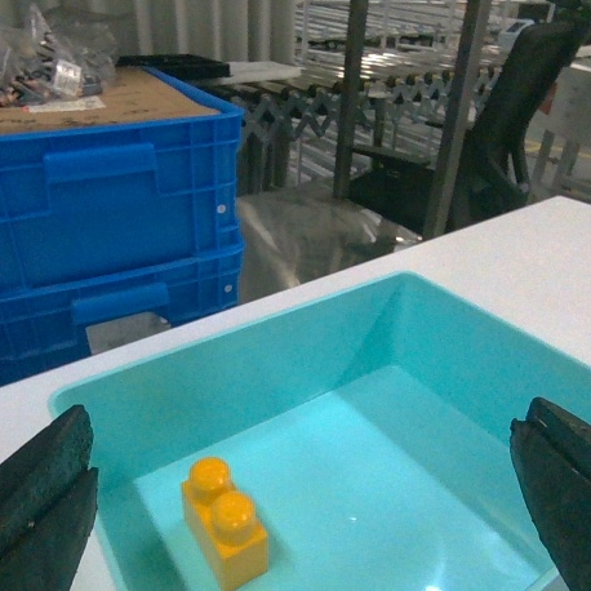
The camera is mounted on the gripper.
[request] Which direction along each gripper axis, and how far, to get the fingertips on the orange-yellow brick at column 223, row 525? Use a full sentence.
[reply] It's 0.031 m to the left, 0.193 m down and 0.113 m forward in the gripper's frame.
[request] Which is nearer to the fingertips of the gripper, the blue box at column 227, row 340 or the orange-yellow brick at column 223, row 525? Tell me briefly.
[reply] The orange-yellow brick is the closer one.
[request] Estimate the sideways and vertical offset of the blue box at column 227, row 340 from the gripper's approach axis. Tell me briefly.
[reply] Shift 0.034 m to the left and 0.154 m down.
